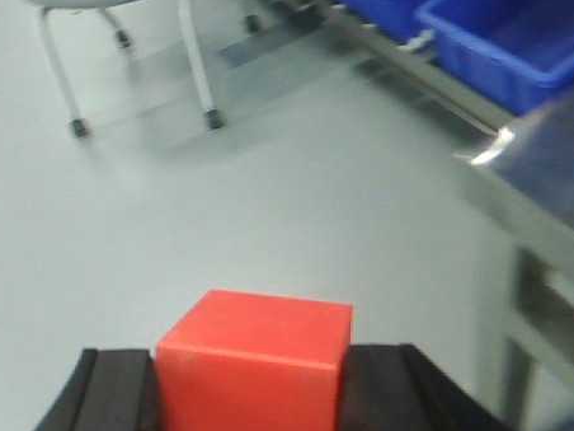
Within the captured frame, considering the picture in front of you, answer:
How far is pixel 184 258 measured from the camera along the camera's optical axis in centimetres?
141.9

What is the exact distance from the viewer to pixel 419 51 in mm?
1302

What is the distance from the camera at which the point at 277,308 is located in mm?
134

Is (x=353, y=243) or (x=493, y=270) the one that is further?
(x=353, y=243)

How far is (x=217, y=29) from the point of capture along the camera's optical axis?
2005 millimetres

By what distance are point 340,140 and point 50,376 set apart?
858 mm

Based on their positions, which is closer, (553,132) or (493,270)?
(553,132)

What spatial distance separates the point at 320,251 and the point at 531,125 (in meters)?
0.95

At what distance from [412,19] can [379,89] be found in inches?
13.13

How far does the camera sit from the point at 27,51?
86.14 inches

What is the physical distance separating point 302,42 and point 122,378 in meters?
1.84

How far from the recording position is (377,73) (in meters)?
1.71

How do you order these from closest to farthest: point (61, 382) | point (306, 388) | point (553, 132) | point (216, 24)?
point (306, 388)
point (553, 132)
point (61, 382)
point (216, 24)

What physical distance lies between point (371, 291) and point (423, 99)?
22.99 inches

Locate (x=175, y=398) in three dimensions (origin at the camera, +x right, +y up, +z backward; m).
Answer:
(-0.020, -0.032, -0.110)

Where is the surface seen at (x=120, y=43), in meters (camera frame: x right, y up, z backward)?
(-0.557, 0.574, -2.082)

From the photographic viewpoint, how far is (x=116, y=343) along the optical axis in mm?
1304

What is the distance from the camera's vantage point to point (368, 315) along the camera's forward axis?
1.22 m

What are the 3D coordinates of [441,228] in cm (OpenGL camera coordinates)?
(31.8, -2.6, -132.4)

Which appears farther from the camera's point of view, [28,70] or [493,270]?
[28,70]

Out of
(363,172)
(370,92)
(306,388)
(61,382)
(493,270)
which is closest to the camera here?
(306,388)

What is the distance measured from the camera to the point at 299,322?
0.12 m

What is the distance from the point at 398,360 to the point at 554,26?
1.24 meters
